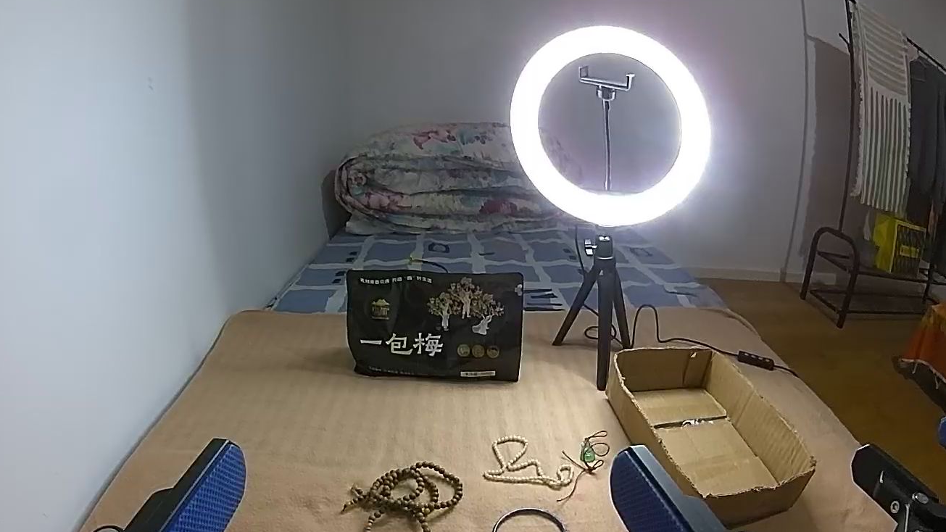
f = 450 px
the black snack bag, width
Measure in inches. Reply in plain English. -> About 5.5 in.
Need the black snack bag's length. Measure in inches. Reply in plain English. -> My estimate is 9.1 in.
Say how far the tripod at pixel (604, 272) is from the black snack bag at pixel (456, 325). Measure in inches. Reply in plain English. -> The distance is about 8.4 in.
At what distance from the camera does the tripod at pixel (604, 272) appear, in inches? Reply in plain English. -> It's about 22.3 in away.
